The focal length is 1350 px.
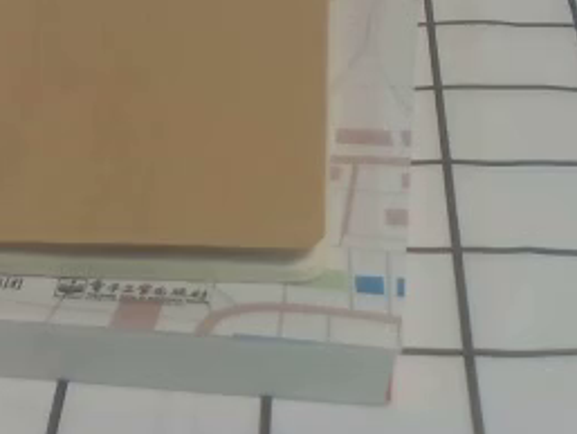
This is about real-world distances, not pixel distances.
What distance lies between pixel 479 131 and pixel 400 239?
8.0cm

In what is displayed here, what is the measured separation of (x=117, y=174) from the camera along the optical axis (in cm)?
33.6

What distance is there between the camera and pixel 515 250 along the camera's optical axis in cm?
35.5

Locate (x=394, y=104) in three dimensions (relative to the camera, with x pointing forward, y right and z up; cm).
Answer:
(38.0, 2.9, 3.1)

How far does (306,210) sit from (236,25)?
88mm

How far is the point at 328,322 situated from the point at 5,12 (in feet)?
0.514

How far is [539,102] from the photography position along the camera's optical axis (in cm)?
41.2

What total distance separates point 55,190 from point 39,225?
0.014 metres

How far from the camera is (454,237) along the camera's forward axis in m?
0.359

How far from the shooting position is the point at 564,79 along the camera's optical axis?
0.423 m

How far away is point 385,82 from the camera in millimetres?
390

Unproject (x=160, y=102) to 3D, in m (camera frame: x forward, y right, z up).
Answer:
(0.360, -0.034, 0.030)

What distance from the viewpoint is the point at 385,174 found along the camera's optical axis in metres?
0.353

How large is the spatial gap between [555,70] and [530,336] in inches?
4.93

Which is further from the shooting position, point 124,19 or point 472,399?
point 124,19

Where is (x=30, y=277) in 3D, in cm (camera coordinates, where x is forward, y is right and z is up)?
(31.8, -6.1, -1.4)

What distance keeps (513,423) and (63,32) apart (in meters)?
0.175

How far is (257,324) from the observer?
0.305 m

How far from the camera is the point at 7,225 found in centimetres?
32.0
